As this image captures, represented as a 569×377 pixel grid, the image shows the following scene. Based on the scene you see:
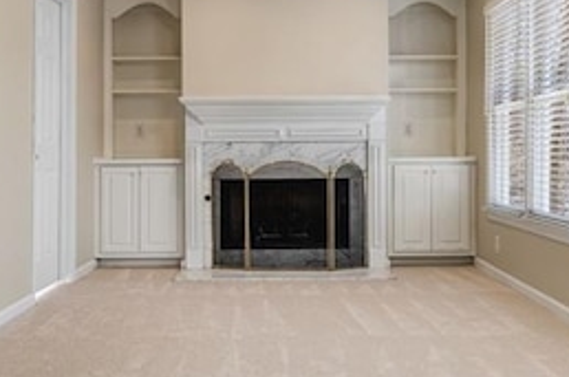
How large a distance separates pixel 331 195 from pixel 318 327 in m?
1.86

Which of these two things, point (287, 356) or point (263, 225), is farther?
point (263, 225)

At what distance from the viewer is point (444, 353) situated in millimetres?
3140

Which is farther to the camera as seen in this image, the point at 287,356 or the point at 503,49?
the point at 503,49

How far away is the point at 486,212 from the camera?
5.17m

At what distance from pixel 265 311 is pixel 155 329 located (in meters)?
0.72

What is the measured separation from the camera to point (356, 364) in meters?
2.99

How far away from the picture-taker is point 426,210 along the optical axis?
18.1 ft

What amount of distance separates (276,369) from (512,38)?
2.91m

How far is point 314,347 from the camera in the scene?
3271mm

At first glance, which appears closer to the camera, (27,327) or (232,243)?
(27,327)

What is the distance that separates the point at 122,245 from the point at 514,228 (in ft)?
10.1

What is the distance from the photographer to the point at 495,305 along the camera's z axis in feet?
13.5

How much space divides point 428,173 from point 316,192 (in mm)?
951

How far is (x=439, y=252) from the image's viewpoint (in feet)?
18.2

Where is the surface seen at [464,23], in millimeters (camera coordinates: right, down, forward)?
(1552, -1432, 5692)

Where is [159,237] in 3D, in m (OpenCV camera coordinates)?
(-1.03, 0.40, 5.54)

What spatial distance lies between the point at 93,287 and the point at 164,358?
1.85 m

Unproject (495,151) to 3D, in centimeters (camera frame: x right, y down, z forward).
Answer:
(158, -29, 498)

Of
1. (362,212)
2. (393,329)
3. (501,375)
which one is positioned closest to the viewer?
(501,375)

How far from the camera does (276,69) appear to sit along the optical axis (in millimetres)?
5332

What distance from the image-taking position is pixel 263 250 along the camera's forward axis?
552cm

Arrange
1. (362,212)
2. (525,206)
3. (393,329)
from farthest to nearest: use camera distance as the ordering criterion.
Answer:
(362,212), (525,206), (393,329)
